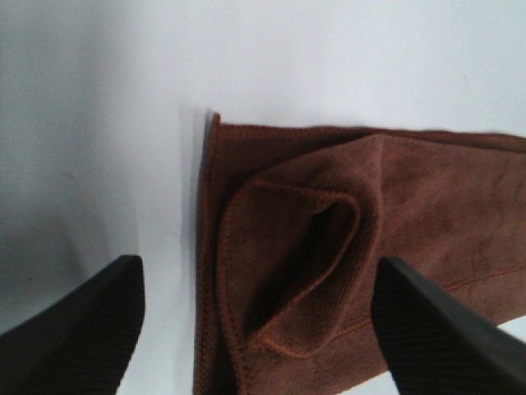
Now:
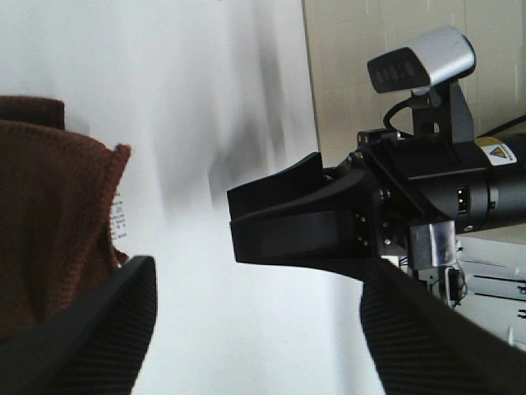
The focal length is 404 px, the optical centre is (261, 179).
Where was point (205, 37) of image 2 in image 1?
out of view
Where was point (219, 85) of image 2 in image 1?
out of view
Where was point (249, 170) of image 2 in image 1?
out of view
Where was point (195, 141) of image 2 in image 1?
out of view
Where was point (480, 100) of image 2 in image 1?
out of view
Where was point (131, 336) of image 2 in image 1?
on the gripper
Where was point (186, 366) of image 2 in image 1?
out of view
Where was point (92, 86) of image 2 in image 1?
out of view
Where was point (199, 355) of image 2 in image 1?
out of view
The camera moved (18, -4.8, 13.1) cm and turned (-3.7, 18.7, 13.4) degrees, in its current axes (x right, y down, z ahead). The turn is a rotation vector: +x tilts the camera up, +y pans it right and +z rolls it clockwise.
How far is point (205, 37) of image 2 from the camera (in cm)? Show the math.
Same point in image 1: out of view, so can't triangulate
Depth by eye ≈ 28.9 cm
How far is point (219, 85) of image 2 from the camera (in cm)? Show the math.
Same point in image 1: out of view, so can't triangulate
Depth by eye ≈ 30.1 cm
